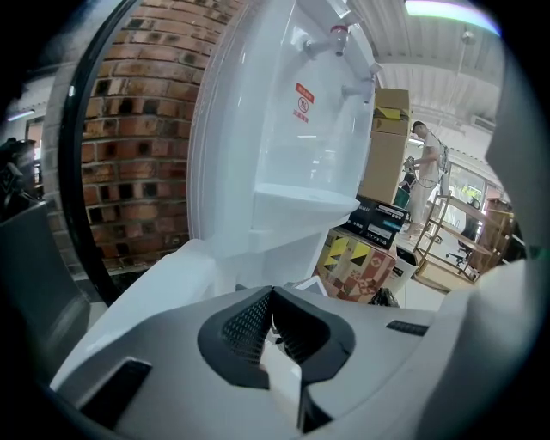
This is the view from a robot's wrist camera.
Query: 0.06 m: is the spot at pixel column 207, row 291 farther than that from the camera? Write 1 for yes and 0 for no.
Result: 1
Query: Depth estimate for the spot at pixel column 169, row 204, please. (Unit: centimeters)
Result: Roughly 31.5 cm.
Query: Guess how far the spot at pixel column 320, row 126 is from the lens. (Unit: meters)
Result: It's roughly 0.163 m from the lens.
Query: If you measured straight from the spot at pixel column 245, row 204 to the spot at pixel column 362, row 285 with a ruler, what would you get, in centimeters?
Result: My estimate is 55.9 cm.
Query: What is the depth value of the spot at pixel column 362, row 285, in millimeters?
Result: Approximately 420 mm.
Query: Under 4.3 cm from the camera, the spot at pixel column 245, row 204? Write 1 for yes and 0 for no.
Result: 0
